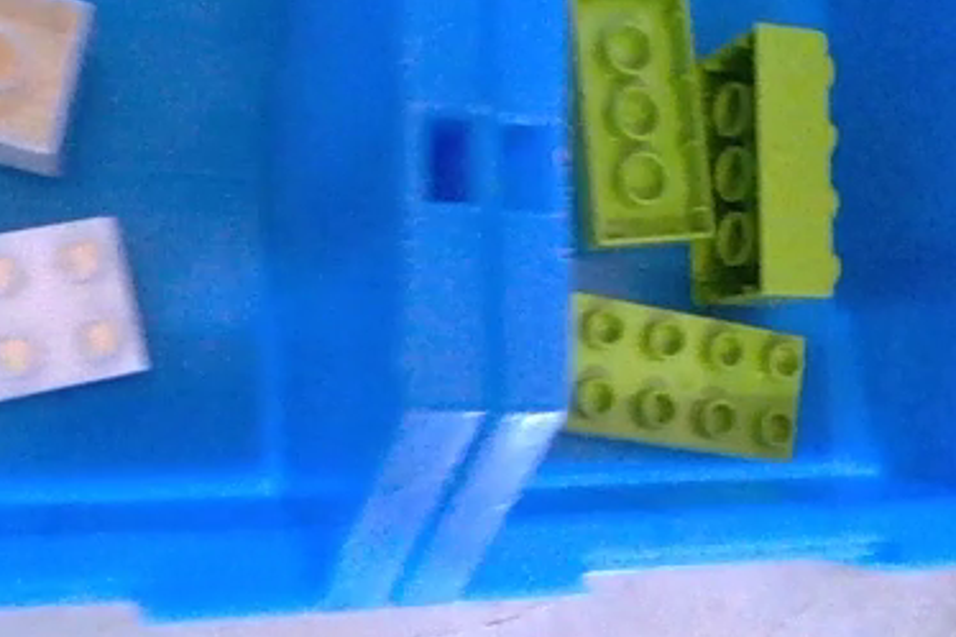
Measure the width of the lime green brick at (765, 85) from the image. -> Somewhere near 2.8cm.
Length of the lime green brick at (765, 85) (longest side)? -> 6.3cm, roughly.
Measure how far the lime green brick at (765, 85) and the lime green lego at (658, 374) are from each other. -> Around 7.1cm.
